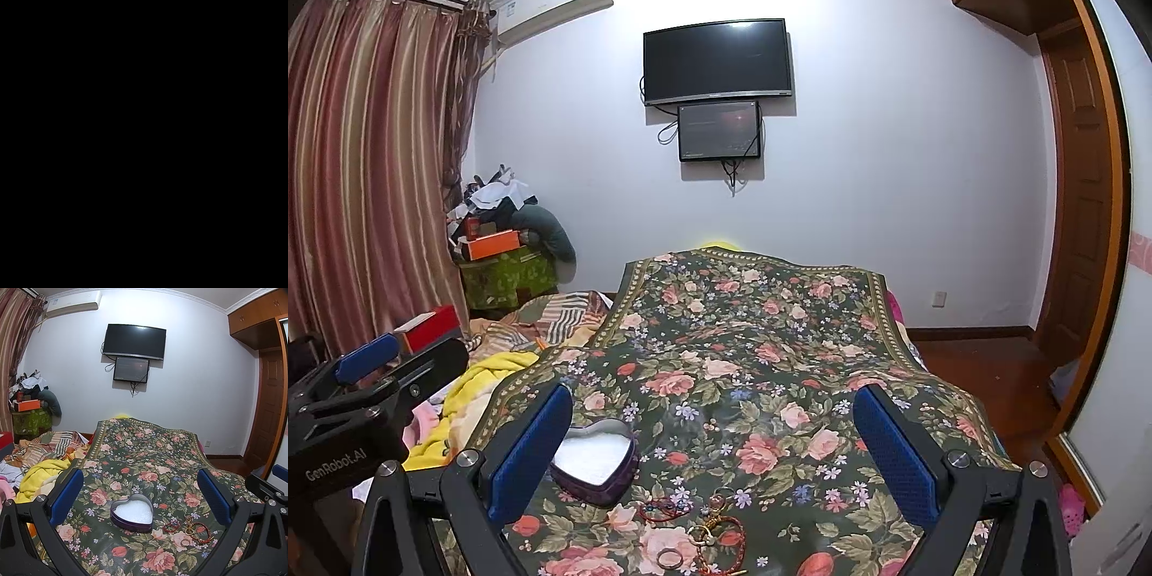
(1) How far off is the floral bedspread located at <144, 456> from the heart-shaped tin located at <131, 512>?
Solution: 0.353 meters
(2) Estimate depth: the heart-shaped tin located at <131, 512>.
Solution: 0.267 meters
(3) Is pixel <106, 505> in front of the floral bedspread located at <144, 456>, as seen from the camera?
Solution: yes
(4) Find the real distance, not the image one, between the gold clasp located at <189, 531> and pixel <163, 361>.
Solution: 1.670 meters
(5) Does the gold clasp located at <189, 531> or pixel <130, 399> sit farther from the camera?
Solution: pixel <130, 399>
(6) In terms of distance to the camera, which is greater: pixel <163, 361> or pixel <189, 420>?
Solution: pixel <189, 420>
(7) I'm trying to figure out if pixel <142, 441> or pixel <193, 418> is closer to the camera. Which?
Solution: pixel <142, 441>
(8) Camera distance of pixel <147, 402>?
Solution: 1.648 meters
